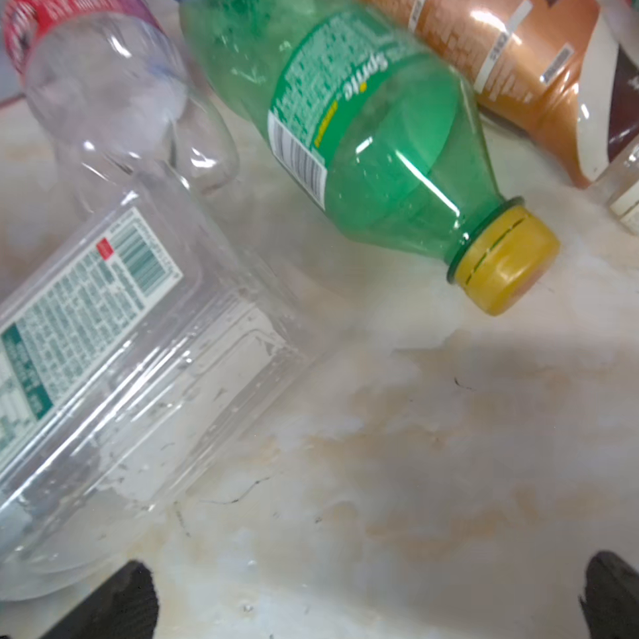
From the camera's view, to catch the brown bottle at (508, 37) before it topples sideways into the green bottle at (357, 120), put the support on its left or right side?
Answer: left
Relative to the brown bottle at (508, 37), is a rightward gripper move in the camera view a move away from or toward it?
Answer: toward
